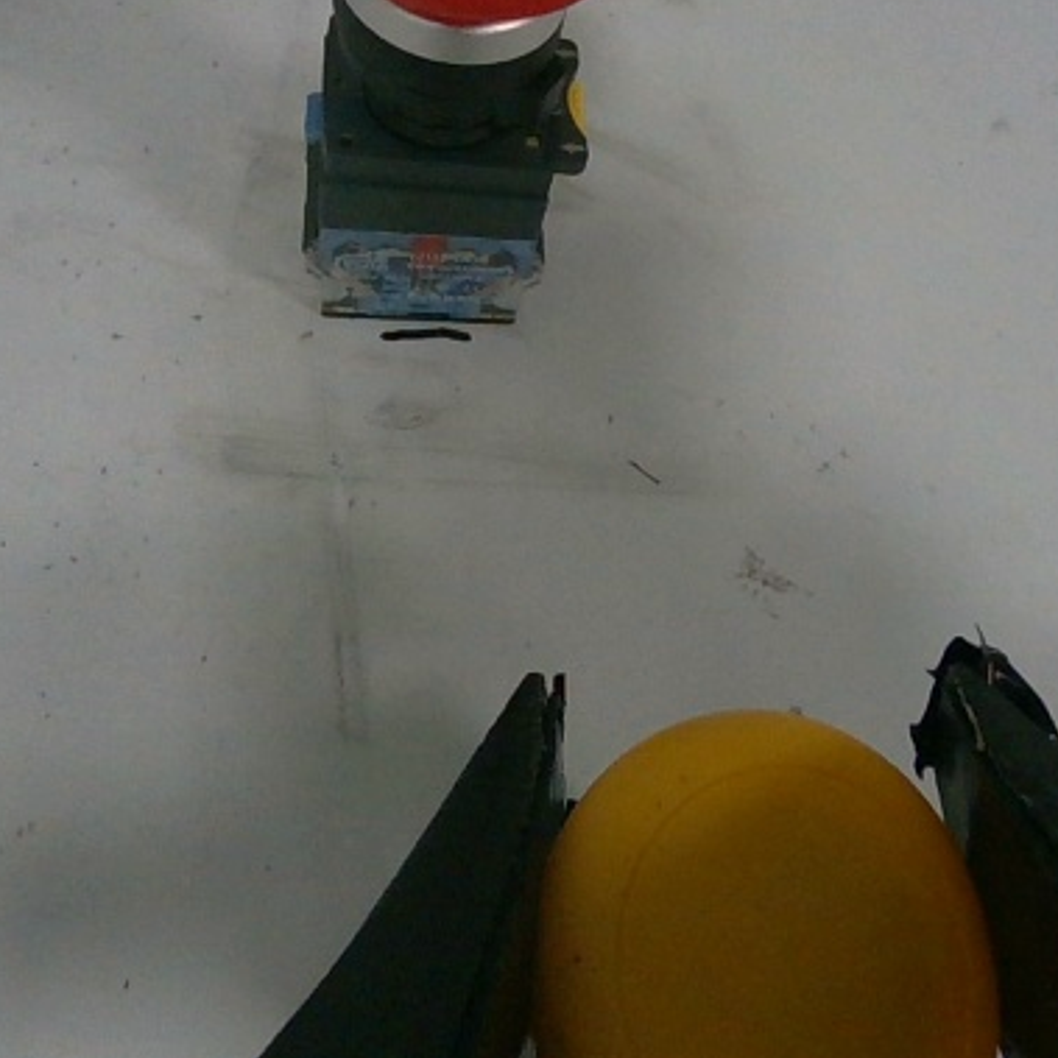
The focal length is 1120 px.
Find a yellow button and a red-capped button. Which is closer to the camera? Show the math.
Yellow button: at (760, 903), depth: about 7.7 cm
Red-capped button: at (450, 40), depth: about 12.9 cm
Comparison: 7.7 < 12.9
Answer: yellow button
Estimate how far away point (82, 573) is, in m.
0.156
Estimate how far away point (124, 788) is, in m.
0.146
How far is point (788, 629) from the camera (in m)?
0.177
